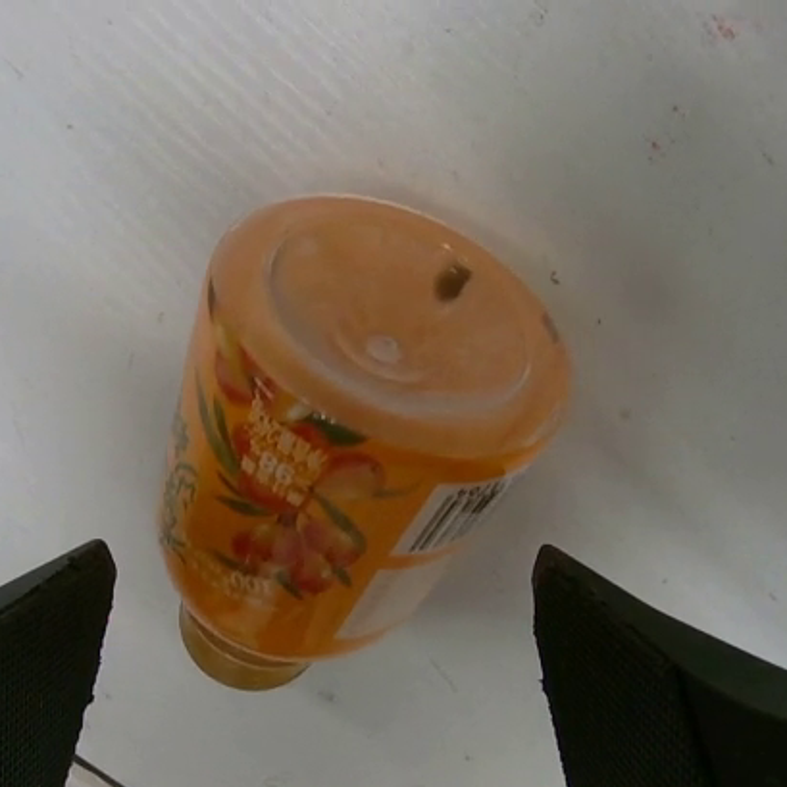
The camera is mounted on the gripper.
From fingertips to the orange bottle, what's the distance? In inches, please. Round it. Digits only.
2
